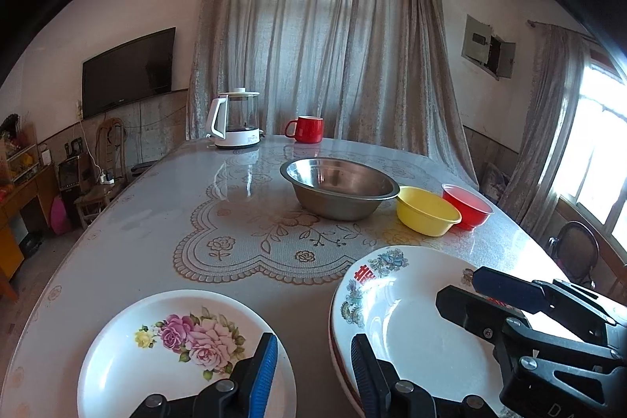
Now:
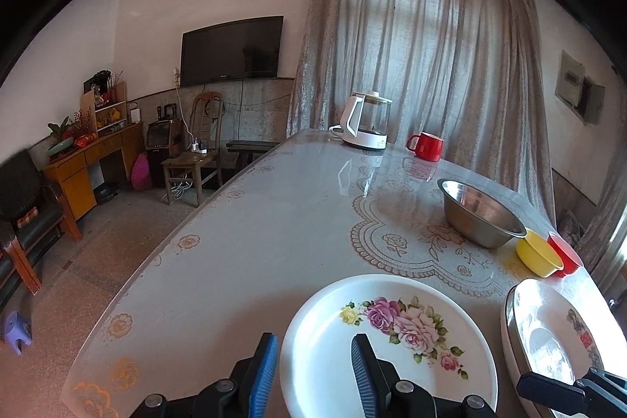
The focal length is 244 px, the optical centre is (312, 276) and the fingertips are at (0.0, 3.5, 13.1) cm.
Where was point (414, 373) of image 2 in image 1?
[194, 390]
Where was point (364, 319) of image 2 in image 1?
[157, 341]
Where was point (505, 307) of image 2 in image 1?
[336, 290]
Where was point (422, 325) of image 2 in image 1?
[217, 336]
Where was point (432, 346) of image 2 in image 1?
[227, 359]
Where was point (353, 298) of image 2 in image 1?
[144, 322]
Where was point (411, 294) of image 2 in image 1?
[200, 306]
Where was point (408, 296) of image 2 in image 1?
[198, 309]
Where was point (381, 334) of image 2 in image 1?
[172, 354]
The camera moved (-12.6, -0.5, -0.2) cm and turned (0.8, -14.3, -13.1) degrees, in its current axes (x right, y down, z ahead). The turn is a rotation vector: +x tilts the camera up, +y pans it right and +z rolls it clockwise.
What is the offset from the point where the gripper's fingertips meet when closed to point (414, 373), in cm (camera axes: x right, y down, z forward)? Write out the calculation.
In image 1: (194, 390)
Lens distortion: too large to triangulate
Depth: about 15.3 cm
Right of the camera: about 7.2 cm
Down from the camera: about 6.9 cm
Offset = (right, down, depth) - fingertips = (7.2, 6.9, 15.3) - (0.0, 3.5, 13.1) = (7.2, 3.4, 2.2) cm
Would closing now pinch that exact spot? no
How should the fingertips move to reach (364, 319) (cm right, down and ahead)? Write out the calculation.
In image 1: (157, 341)
Lens distortion: too large to triangulate
Depth: about 18.2 cm
Right of the camera = (x - centre x) * depth / focal length = (364 - 312) * 18.2 / 244 = 3.9 cm
Down from the camera = (y - centre y) * depth / focal length = (319 - 276) * 18.2 / 244 = 3.2 cm
Offset = (right, down, depth) - fingertips = (3.9, 3.2, 18.2) - (0.0, 3.5, 13.1) = (3.9, -0.3, 5.1) cm
Would closing now pinch that exact spot? no
